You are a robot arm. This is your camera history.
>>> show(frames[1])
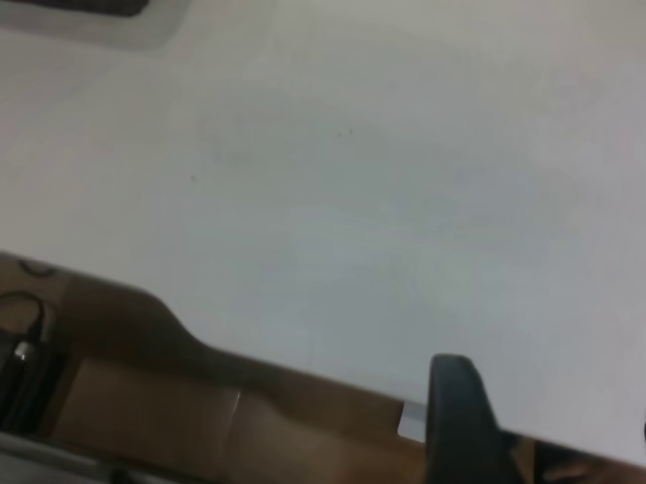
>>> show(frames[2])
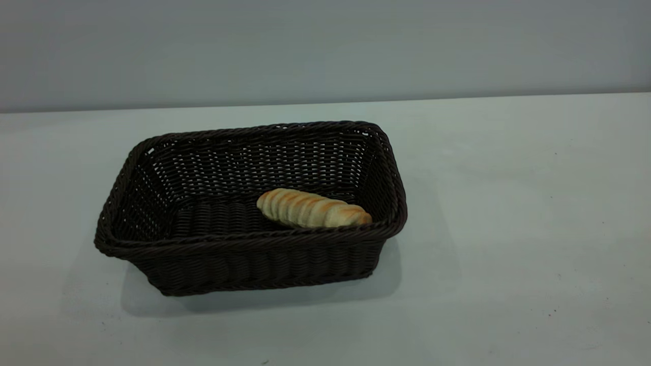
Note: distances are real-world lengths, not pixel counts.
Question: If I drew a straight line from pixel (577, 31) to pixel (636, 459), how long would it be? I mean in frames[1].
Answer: ~30.9 cm.

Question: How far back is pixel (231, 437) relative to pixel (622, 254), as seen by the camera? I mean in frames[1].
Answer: ~72.0 cm.

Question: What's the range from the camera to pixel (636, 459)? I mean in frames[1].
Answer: ~39.0 cm.

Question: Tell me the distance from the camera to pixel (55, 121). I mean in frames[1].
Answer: ~45.3 cm.

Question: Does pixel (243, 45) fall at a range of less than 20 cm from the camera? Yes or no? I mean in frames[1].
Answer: No.

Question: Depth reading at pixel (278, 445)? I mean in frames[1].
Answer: ~114.0 cm.

